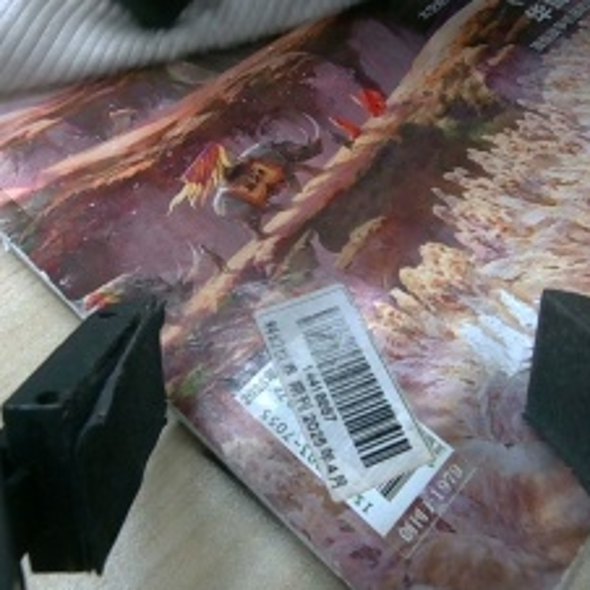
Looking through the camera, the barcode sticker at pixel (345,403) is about 10.4 cm away.
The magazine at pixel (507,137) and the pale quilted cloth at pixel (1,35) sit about 13.2 cm from each other.
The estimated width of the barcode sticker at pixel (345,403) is 1.9 cm.
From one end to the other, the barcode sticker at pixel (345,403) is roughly 3.9 cm.
